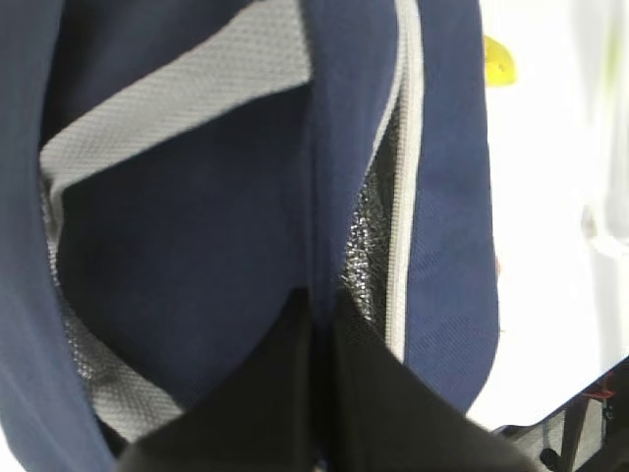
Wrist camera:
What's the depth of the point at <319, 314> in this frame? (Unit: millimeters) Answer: ~105 mm.
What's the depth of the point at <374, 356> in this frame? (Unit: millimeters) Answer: ~87 mm.
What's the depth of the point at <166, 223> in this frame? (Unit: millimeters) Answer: ~115 mm.
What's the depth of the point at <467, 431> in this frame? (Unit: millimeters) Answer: ~64 mm.
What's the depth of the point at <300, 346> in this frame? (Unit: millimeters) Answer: ~90 mm.
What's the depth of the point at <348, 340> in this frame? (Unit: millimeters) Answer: ~93 mm.
